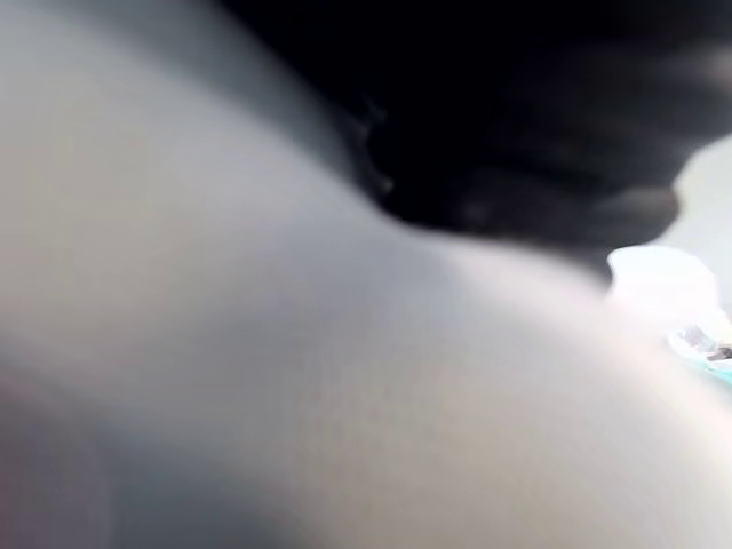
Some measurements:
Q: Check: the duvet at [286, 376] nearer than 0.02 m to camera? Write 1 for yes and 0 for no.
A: 0
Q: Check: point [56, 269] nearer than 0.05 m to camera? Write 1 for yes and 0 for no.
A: 1
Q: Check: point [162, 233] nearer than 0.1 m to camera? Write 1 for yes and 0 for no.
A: 1
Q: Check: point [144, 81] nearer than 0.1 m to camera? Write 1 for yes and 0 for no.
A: 1
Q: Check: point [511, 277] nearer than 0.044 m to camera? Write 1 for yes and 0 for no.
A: 0
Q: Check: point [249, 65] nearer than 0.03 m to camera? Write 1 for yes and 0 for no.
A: 0
